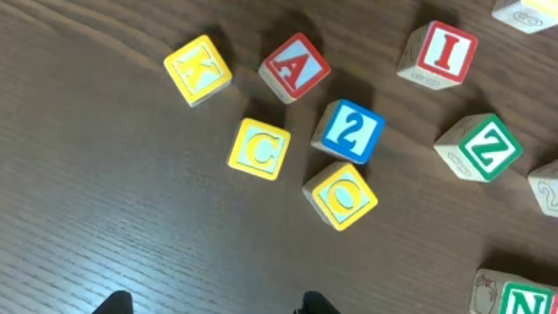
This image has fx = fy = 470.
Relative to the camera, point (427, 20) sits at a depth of 32 cm.
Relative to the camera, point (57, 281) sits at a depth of 28 cm.
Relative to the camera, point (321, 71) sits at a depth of 28 cm.
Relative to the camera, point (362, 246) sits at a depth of 32 cm.
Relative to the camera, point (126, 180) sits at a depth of 29 cm.
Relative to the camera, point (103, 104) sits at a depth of 29 cm.
